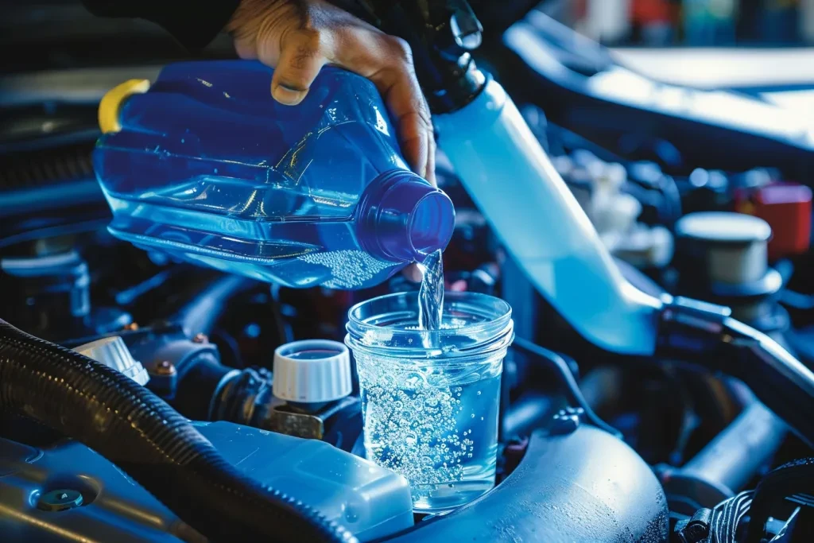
Any idea how wide the blue plastic jug is, in inches? No need to be exact. Answer in JSON.
Answer:
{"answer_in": 6}
Please check if the clear glass jar's width goes beyond 6 inches. Answer in JSON.
Answer:
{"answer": false}
length the clear glass jar please
[inches] No need to be exact. Answer in JSON.
Answer:
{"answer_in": 6}
Edge to edge, how wide is the white cylindrical cap at column 312, row 371, in inches? No need to be exact. Answer in JSON.
Answer:
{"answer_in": 2}
Report the point-to-point distance between the blue plastic jug at column 265, row 176 and the clear glass jar at column 432, row 392. [inches] No need to be exact. Answer in JSON.
Answer:
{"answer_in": 8}
